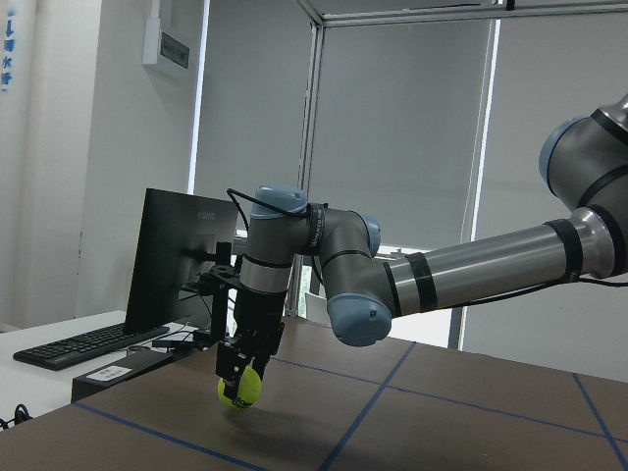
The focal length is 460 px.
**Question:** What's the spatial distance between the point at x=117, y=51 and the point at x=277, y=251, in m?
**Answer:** 2.1 metres.

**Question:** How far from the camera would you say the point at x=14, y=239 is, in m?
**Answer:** 2.2 metres.

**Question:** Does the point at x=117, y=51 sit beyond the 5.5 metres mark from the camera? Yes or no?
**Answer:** No.

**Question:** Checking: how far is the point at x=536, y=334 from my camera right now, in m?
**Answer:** 2.2 metres.

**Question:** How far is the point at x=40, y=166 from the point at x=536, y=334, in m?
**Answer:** 2.5 metres.

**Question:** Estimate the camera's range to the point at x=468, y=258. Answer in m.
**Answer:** 0.6 metres.

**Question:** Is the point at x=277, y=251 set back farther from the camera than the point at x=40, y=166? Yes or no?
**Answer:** No.

